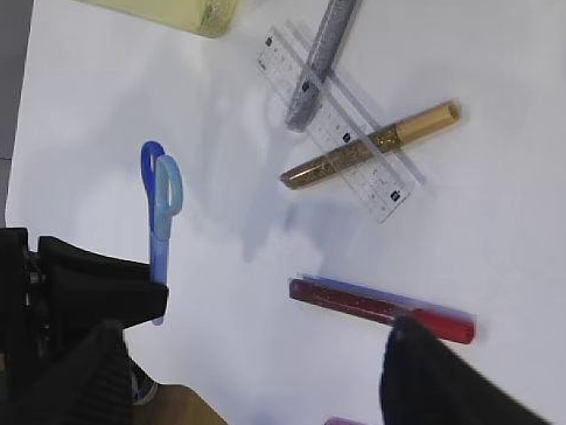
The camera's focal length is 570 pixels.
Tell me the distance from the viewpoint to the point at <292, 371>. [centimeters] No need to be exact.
Looks like 41 cm.
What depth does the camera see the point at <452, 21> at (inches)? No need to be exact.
It's 13 in away.
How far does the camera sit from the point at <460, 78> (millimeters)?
It's 323 mm away.
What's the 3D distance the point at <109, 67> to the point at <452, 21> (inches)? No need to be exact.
15 in
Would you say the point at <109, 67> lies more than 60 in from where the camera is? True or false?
False
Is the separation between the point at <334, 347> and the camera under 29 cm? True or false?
False
